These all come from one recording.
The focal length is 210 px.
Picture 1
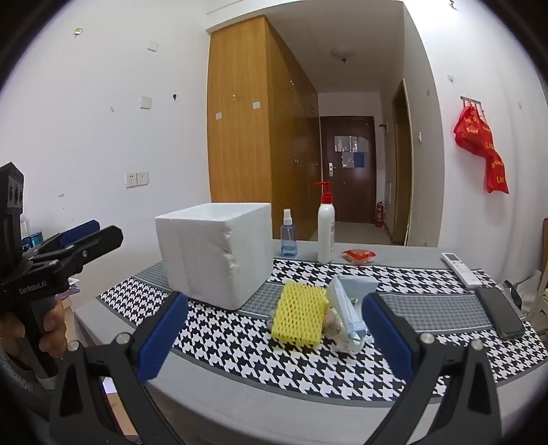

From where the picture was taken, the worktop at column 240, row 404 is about 17cm away.
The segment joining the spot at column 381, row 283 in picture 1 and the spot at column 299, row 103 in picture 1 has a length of 251cm.
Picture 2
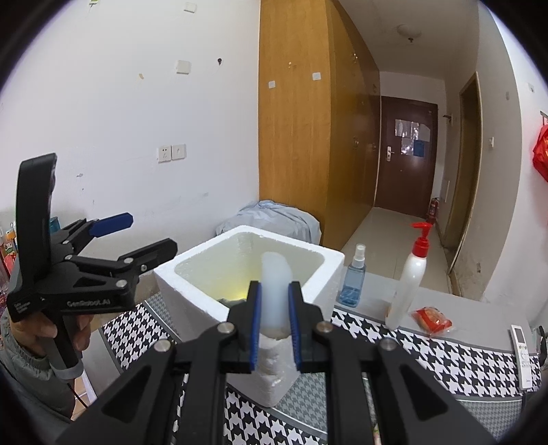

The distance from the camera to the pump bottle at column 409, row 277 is 27cm.
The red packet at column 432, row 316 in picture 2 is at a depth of 30cm.
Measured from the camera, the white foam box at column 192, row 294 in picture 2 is 19cm away.
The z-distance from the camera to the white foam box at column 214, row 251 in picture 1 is 32cm.
